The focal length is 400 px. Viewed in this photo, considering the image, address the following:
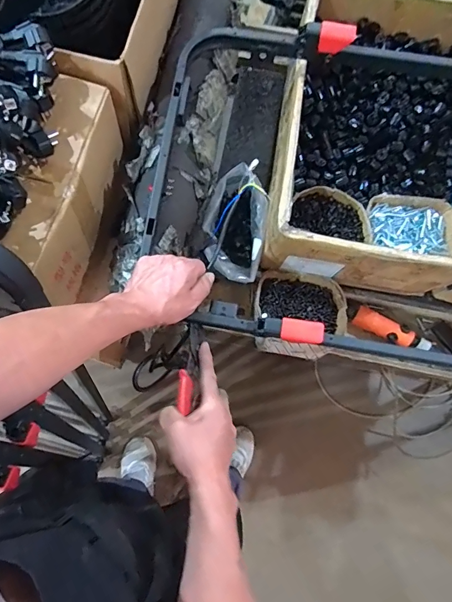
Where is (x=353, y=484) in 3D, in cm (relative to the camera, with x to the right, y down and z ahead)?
(41.5, 60.6, 135.2)

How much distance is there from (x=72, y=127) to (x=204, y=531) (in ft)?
1.87

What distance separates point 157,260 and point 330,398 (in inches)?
43.43

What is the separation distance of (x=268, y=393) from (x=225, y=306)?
3.062ft

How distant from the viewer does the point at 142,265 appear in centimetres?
53.2

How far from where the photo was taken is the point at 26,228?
531mm

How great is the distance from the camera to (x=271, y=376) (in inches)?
56.76

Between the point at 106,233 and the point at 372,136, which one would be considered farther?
the point at 372,136

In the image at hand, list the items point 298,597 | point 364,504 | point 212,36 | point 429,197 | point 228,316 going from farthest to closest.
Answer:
point 298,597, point 364,504, point 429,197, point 212,36, point 228,316

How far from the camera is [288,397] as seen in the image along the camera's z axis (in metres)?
1.43

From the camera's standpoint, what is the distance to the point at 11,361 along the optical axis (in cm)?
34.0

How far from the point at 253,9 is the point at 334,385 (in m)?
1.46

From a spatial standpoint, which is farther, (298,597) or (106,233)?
(298,597)

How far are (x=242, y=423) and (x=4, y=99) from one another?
118.3 centimetres

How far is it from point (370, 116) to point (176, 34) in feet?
1.34

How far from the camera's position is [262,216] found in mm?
755

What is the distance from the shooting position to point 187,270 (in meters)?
0.52

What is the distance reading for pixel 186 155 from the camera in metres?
0.65

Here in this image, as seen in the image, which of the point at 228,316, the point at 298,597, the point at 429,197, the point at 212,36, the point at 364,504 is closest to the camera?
the point at 228,316

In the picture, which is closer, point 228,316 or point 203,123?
point 228,316

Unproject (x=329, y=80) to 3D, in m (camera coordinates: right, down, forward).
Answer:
(0.205, -0.447, 0.830)

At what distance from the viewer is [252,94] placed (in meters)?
0.92

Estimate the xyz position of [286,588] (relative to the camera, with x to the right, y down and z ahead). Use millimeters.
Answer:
(223, 1091, 1520)
